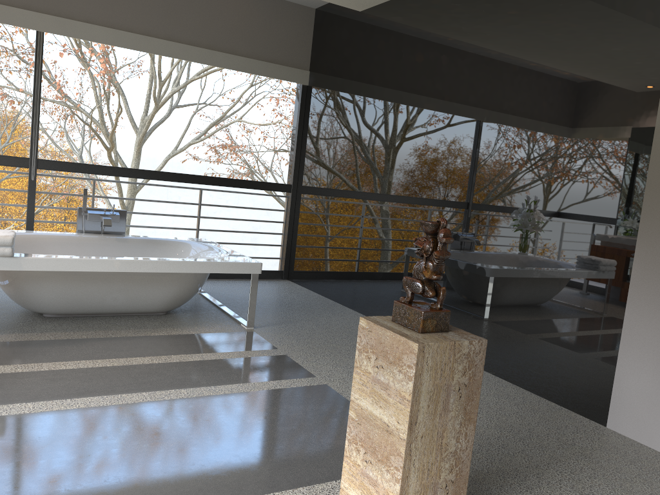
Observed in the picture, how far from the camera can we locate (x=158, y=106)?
17.0 meters

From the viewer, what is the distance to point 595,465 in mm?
2606

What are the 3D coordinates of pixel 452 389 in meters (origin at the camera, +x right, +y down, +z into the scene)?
(0.39, 0.47, 1.81)

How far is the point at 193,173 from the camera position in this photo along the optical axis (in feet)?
24.5

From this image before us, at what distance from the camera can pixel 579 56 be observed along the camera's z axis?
3325 millimetres

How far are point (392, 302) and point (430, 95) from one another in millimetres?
1704

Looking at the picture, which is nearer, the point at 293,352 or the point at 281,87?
the point at 293,352

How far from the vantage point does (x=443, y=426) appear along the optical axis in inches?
71.5

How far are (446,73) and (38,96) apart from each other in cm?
353

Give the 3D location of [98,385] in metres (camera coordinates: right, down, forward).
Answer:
(-1.18, 0.73, 2.91)

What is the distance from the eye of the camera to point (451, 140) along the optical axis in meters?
4.24

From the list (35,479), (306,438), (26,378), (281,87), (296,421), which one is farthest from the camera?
(281,87)

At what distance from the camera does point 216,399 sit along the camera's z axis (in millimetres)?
2899

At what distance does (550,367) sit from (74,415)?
8.53ft

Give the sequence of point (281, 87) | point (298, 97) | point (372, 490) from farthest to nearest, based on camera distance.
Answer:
point (298, 97) → point (281, 87) → point (372, 490)

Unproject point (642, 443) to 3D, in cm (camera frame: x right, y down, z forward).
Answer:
(159, 103, 291)

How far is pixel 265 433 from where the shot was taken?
8.44 ft

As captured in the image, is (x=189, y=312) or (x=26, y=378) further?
(x=189, y=312)

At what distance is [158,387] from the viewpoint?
2977 mm

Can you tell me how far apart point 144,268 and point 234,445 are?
177 cm

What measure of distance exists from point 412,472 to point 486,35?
319cm

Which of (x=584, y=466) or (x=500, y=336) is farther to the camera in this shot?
(x=500, y=336)

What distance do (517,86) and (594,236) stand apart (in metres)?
1.15
